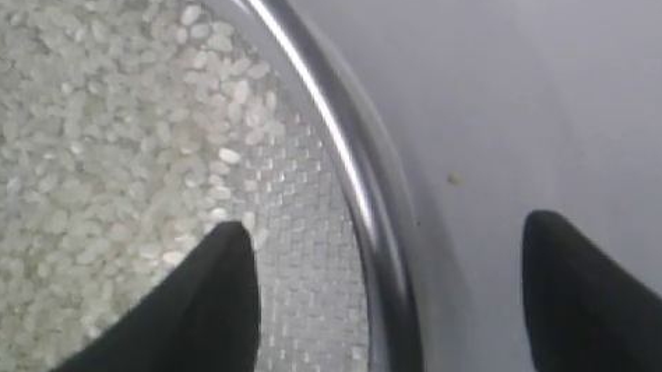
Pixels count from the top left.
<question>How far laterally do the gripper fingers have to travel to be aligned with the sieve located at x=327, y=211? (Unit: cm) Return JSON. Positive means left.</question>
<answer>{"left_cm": 0.9}</answer>
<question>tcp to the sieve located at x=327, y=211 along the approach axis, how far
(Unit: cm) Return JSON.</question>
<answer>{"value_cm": 2.5}</answer>
